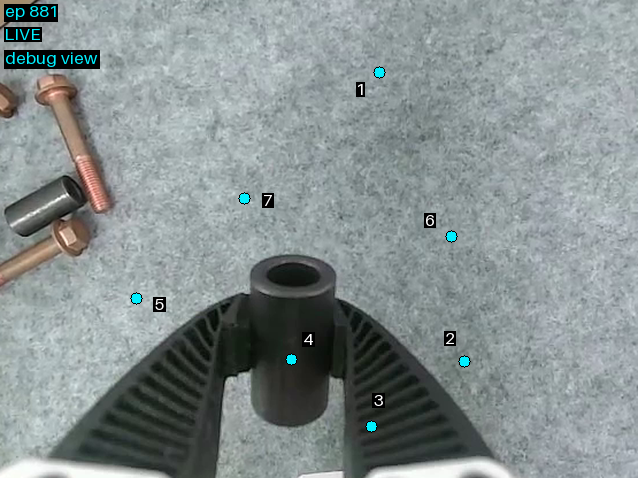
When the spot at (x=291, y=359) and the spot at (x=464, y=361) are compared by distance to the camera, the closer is the spot at (x=291, y=359).
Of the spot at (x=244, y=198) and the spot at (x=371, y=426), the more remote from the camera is the spot at (x=244, y=198).
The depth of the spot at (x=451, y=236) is 25.3 cm.
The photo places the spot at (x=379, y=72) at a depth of 26.3 cm.
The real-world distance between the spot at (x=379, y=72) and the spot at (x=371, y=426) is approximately 20.9 cm.
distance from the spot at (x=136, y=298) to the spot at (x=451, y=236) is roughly 16.0 cm
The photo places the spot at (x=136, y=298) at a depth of 26.3 cm.
